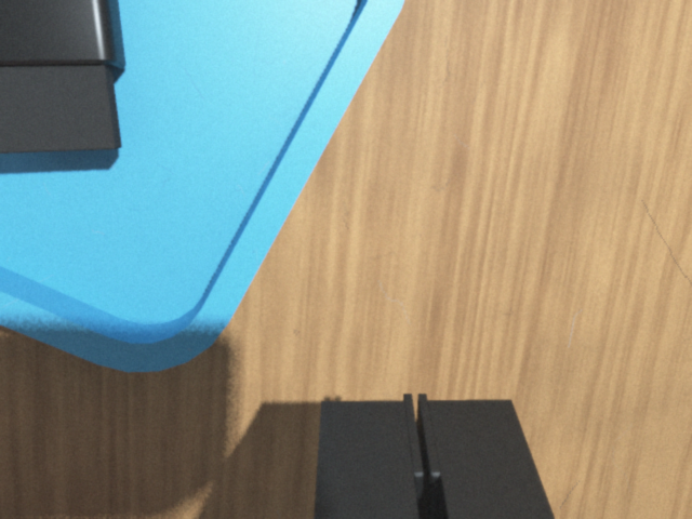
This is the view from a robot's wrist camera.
### Let me know the depth of the plug at column 60, row 75.
~0.093 metres

### Compute the norm of the vector from the tray at column 180, row 175 to the spot at pixel column 492, row 193.
~0.069 metres

### What distance is the tray at column 180, row 175 from the camera at?
~0.111 metres

### Measure the straight-line distance from the plug at column 60, row 75 to the spot at pixel column 48, row 144.
~0.012 metres

### Depth reading at the spot at pixel column 664, row 357?
~0.147 metres

### In this image, which is closer: the spot at pixel column 172, row 236 or the spot at pixel column 108, row 1?
The spot at pixel column 108, row 1

### Depth comparison between the spot at pixel column 492, row 193 and the spot at pixel column 220, row 292: which is farther?
The spot at pixel column 492, row 193

### Has the spot at pixel column 67, row 451 got more than 0.088 metres of space between it and the camera?
Yes

